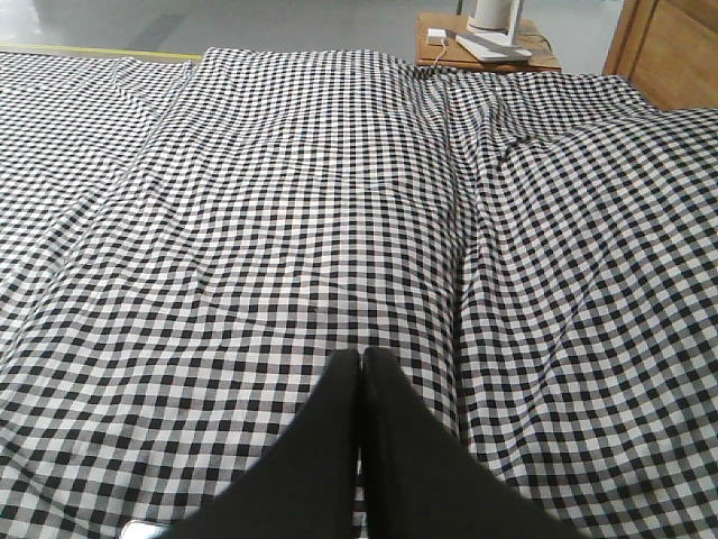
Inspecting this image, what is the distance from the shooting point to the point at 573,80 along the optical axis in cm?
135.6

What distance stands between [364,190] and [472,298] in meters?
0.220

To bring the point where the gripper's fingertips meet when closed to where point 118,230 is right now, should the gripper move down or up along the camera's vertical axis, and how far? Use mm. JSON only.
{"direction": "up", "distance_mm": 55}

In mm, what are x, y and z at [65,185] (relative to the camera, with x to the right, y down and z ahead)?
(-512, -111, 969)

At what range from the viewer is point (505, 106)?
3.971ft

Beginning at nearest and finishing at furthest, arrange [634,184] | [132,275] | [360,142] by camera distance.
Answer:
[132,275] < [634,184] < [360,142]

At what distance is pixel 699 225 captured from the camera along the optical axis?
64.3cm

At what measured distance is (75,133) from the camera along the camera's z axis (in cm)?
112.7

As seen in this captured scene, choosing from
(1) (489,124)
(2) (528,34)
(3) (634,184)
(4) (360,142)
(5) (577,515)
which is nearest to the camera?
(5) (577,515)

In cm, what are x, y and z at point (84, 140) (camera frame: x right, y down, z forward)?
(-54.6, -21.4, 110.3)

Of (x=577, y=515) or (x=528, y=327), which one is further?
(x=528, y=327)

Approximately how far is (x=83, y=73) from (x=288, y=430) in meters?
1.546

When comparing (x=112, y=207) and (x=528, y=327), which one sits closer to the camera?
(x=528, y=327)

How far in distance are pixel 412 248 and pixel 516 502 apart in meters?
0.629

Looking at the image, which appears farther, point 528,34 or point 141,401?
point 528,34

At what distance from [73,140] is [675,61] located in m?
1.223

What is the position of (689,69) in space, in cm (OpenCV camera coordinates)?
(63.9, -35.3, 110.2)

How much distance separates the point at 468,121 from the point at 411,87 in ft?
0.602

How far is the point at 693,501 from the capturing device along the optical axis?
0.491 m

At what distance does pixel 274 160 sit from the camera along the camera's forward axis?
35.80 inches

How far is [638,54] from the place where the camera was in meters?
1.327

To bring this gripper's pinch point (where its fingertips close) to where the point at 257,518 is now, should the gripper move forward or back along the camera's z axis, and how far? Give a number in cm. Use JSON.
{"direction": "back", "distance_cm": 5.9}

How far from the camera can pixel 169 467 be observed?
468mm

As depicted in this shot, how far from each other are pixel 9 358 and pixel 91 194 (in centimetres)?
45.3

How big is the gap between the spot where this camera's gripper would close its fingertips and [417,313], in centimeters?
48.8

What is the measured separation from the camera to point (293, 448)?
0.078 metres

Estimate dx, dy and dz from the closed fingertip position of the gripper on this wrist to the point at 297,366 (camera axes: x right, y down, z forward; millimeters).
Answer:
(-61, 82, 411)
